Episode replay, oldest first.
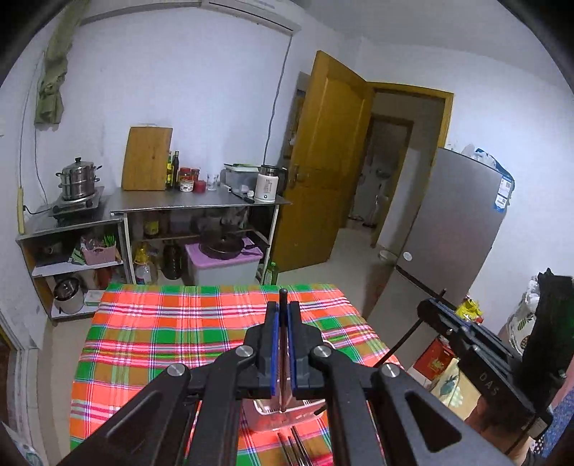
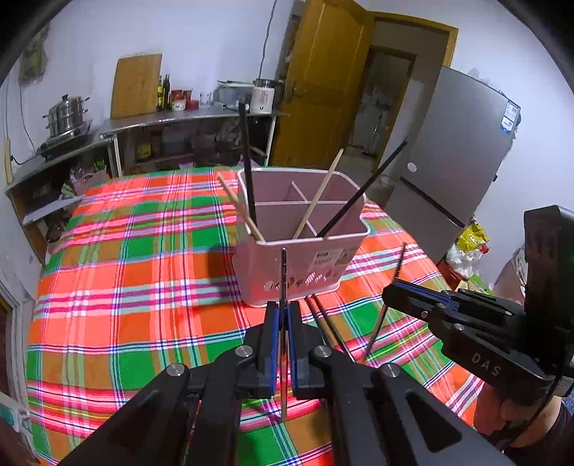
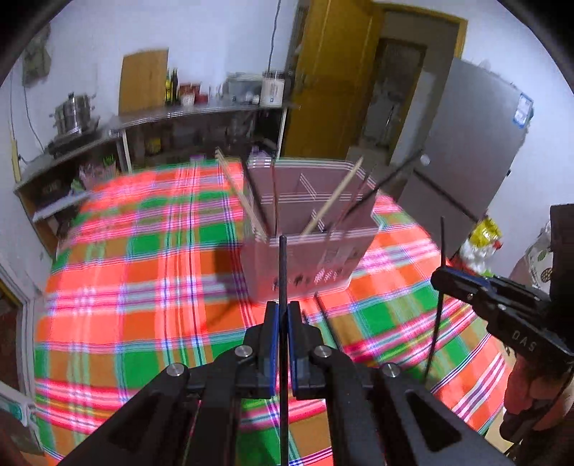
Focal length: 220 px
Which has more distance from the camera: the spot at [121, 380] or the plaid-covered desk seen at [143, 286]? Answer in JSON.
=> {"value": "plaid-covered desk seen at [143, 286]"}
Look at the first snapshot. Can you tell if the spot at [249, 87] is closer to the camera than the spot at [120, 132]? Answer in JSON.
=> {"value": false}
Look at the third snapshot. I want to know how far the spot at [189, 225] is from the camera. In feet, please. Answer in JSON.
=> {"value_ft": 1.1}
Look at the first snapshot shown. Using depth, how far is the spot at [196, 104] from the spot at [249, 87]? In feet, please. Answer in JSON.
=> {"value_ft": 1.5}
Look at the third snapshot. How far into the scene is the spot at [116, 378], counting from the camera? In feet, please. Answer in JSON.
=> {"value_ft": 0.5}
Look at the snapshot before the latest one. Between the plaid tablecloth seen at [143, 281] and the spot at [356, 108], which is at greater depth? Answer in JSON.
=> {"value": "spot at [356, 108]"}
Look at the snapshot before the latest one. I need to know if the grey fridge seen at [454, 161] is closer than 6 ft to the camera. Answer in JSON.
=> {"value": true}
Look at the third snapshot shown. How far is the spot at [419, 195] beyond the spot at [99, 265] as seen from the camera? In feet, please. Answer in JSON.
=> {"value_ft": 2.7}
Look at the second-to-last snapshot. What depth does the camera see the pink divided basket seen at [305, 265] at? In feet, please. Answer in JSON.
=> {"value_ft": 0.8}
